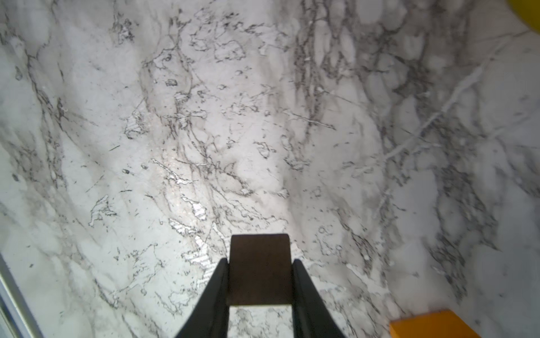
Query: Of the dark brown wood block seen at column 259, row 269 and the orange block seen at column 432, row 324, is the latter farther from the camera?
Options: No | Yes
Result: Yes
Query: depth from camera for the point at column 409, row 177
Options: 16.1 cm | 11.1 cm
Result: 16.1 cm
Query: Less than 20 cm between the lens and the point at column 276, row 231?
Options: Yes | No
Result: Yes
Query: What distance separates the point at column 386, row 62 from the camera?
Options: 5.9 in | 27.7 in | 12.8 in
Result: 5.9 in
